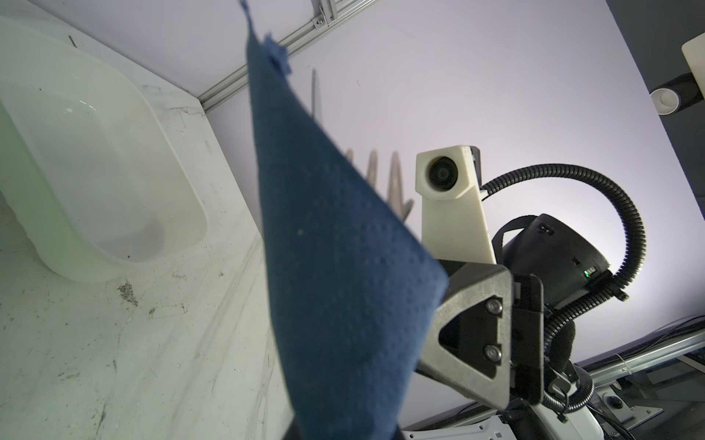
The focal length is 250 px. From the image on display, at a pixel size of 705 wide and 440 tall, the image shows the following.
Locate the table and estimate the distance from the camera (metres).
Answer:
(114, 343), 0.250 metres

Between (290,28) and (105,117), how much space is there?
46.3 centimetres

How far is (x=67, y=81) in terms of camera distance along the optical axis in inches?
11.77

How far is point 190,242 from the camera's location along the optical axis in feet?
1.092

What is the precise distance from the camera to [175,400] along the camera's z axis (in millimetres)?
279

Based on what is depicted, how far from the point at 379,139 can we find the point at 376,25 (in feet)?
0.863

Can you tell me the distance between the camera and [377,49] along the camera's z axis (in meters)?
0.629

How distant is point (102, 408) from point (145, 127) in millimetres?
312

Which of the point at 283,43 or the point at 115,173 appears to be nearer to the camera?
the point at 115,173

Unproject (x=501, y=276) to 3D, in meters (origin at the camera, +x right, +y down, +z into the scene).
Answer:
(0.082, 0.029, 0.131)

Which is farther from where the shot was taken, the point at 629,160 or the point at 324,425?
the point at 629,160

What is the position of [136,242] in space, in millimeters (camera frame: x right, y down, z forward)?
(-267, 31, 316)

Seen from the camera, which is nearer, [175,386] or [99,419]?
[99,419]

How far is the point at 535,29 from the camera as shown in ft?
1.890

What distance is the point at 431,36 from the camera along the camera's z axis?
60.8 cm

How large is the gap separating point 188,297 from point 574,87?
0.875m

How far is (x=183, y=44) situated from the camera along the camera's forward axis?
518mm

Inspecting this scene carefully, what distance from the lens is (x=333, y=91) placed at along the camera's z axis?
25.73 inches
